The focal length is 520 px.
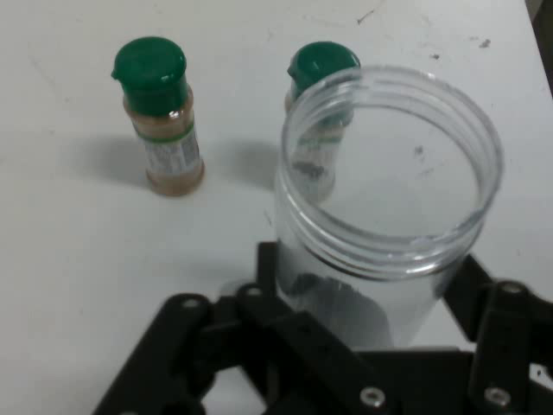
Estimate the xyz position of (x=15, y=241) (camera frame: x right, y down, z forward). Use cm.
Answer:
(-15.9, 2.1, 32.2)

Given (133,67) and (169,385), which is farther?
(133,67)

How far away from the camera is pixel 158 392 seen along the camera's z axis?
4.07 inches

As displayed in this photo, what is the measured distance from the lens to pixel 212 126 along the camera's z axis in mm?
375

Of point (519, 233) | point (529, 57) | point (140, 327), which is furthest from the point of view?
point (529, 57)

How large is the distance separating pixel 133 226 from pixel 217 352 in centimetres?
20.9

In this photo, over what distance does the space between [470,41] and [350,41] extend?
98mm

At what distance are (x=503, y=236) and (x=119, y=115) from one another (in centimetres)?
27.3

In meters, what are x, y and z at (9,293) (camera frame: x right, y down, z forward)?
(-0.154, 0.050, 0.304)

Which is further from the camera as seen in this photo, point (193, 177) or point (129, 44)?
point (193, 177)

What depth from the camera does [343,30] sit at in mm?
433

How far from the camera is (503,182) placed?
35.6cm

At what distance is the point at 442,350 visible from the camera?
119 mm

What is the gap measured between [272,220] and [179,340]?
0.215 meters

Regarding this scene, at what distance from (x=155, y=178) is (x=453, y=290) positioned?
0.215m

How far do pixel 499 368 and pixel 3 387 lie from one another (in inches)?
10.35

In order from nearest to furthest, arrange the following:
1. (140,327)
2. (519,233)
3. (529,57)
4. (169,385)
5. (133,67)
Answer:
(169,385), (133,67), (140,327), (519,233), (529,57)

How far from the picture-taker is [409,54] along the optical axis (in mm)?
419

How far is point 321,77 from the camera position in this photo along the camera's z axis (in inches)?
10.33

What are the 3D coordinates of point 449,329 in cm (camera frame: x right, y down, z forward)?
(9.8, 7.0, 30.0)

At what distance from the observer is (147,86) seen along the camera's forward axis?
0.261 m

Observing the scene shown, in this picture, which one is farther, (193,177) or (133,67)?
(193,177)

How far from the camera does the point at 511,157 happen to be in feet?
1.204
